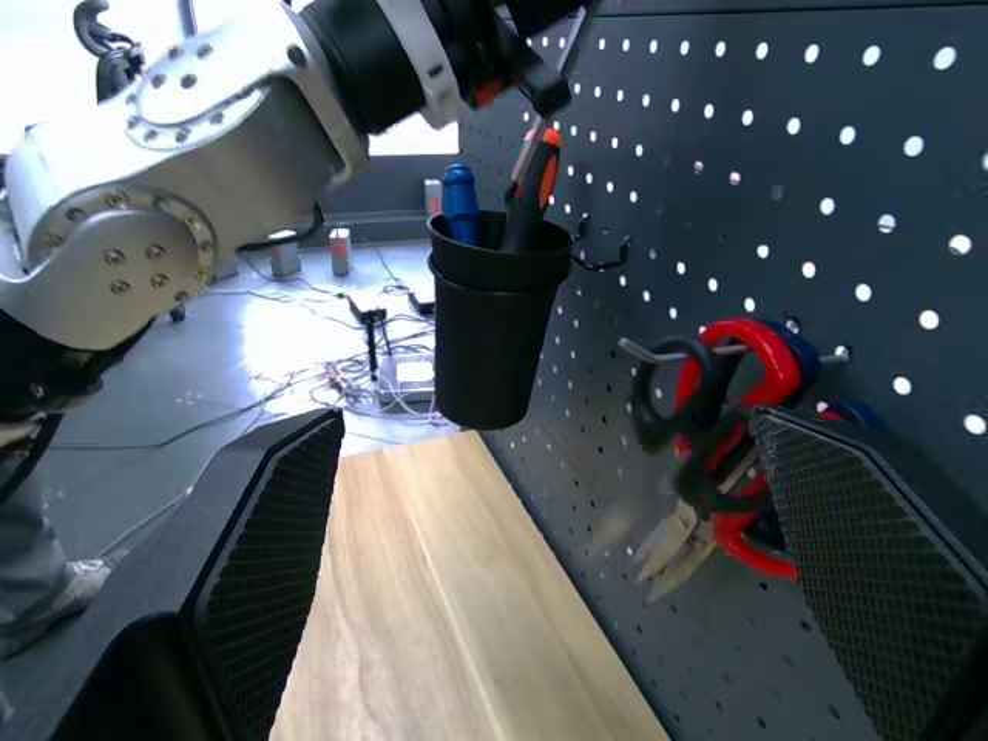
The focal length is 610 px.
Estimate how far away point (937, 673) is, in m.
0.064
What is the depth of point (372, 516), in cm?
54.1
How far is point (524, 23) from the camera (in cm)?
21.2
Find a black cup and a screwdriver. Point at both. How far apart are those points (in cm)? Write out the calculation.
Black cup: pixel (496, 297), depth ≈ 31.5 cm
Screwdriver: pixel (527, 204), depth ≈ 32.6 cm
Difference across the image ≈ 5.4 cm
Depth difference = 32.6 - 31.5 = 1.1 cm
Straight-line distance = √(difference across the image² + depth difference²) = √(5.4² + 1.1²) = 5.5 cm
